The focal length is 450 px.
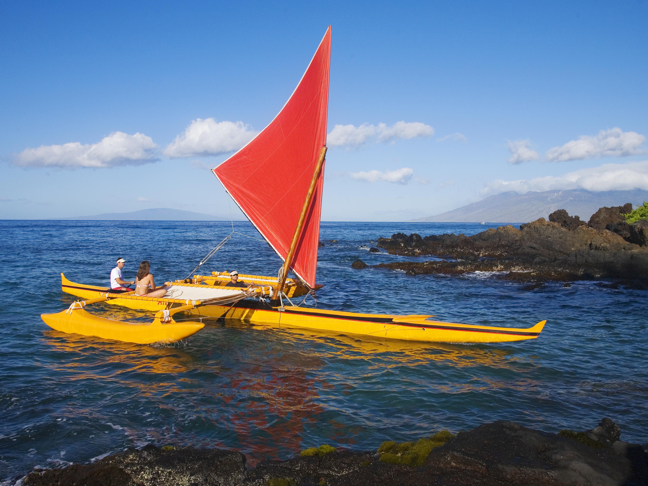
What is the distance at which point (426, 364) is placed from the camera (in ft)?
39.0

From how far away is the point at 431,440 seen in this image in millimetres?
7398

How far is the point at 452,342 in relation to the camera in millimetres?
13606

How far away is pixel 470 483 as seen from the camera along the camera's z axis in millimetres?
6014

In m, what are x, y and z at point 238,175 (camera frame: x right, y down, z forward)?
(-2.77, -2.19, 14.49)

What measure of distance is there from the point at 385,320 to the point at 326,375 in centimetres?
376

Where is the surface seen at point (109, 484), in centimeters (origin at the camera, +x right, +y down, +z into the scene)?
(-295, 331, 610)

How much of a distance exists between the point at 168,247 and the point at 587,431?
50.4 m

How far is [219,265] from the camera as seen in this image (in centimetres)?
3468

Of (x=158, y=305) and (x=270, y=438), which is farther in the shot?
(x=158, y=305)

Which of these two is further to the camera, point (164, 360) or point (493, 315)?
point (493, 315)

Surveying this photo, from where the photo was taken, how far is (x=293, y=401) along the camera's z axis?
373 inches

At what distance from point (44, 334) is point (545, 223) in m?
37.7

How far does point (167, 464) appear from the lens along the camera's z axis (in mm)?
6385

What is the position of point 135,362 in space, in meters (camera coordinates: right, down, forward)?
(-4.96, 3.16, 11.69)

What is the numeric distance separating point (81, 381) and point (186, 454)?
16.7ft

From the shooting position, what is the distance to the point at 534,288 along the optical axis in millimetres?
24193

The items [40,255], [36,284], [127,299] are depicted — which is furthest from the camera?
[40,255]

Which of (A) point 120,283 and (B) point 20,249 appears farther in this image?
(B) point 20,249

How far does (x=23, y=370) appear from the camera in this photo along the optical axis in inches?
426

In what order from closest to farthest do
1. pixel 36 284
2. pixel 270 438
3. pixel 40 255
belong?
pixel 270 438, pixel 36 284, pixel 40 255

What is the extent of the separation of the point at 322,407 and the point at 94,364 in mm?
6330

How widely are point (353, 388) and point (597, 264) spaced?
2514 centimetres
